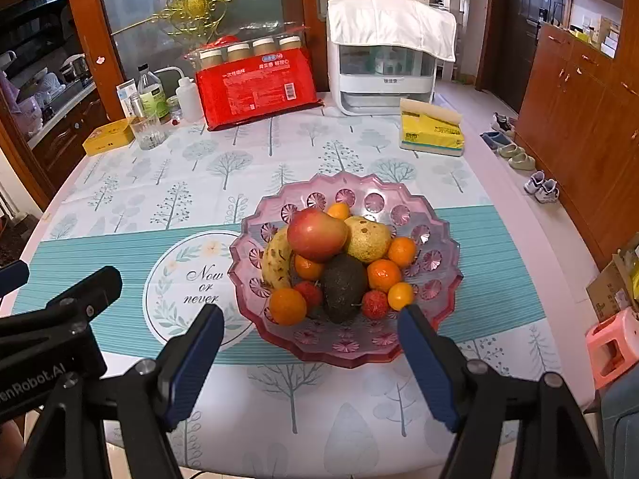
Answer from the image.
Regardless of distance from the camera, which is larger, the dark avocado at x=345, y=275 or the red package at x=237, y=91?
red package
To place the red package at x=237, y=91 at the dark avocado at x=345, y=275, which direction across the image would it travel, left or right?
right
would the dark avocado at x=345, y=275 travel farther from the camera or closer to it on its way to the red package at x=237, y=91?
farther
For moving the red package at x=237, y=91 to the dark avocado at x=345, y=275, state the direction in the image: up or down.
down
